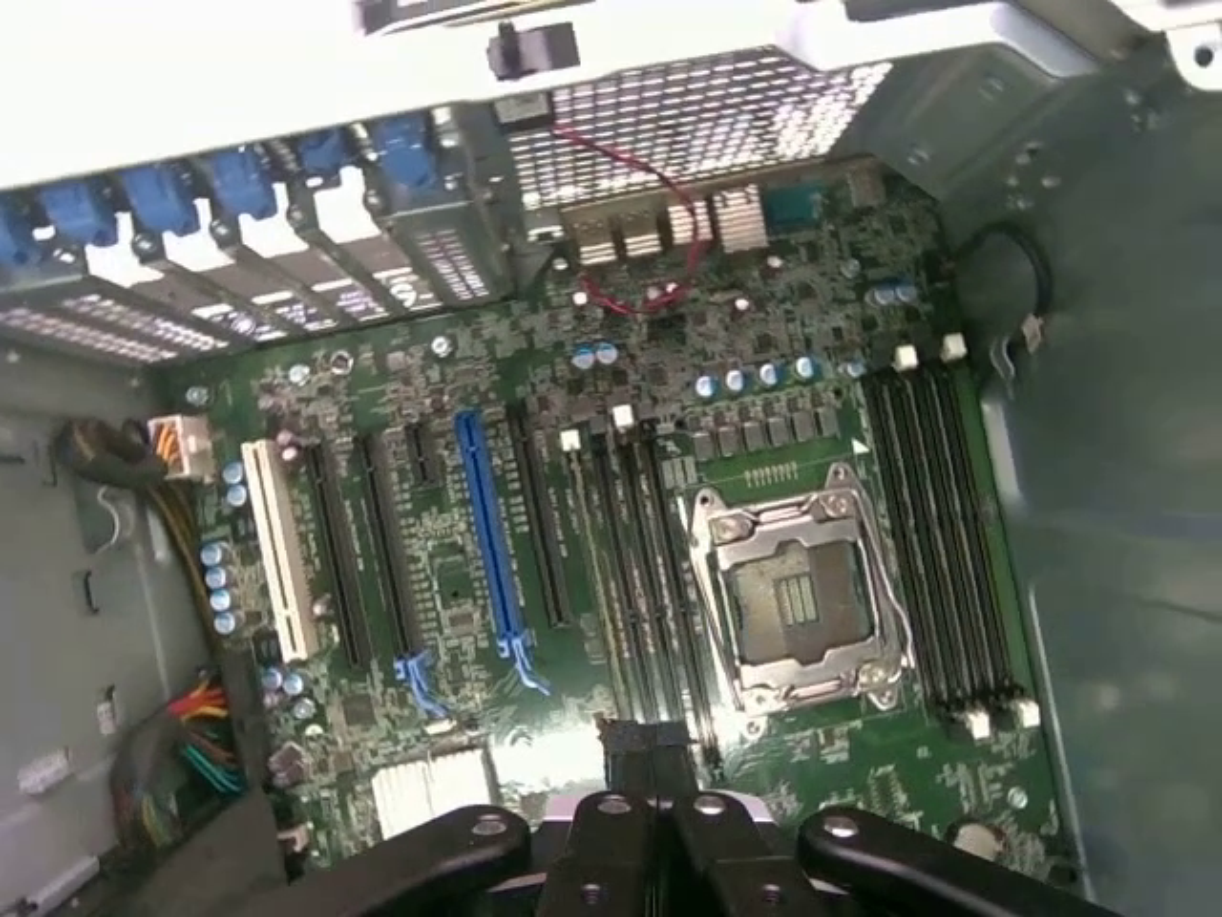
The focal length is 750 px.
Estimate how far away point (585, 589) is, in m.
0.31
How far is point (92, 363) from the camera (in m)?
0.27
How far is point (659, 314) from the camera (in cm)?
31.3
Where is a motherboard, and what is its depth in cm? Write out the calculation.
Position in the image: (527, 524)
Endpoints: (255, 667), (995, 511)
Size in pixels = √((995 − 255)² + (667 − 511)²) = 756 px
Actual size ≈ 31.5 cm
Distance = focal length × actual size ÷ size in pixels = 750 × 31.5 ÷ 756 = 31.2 cm
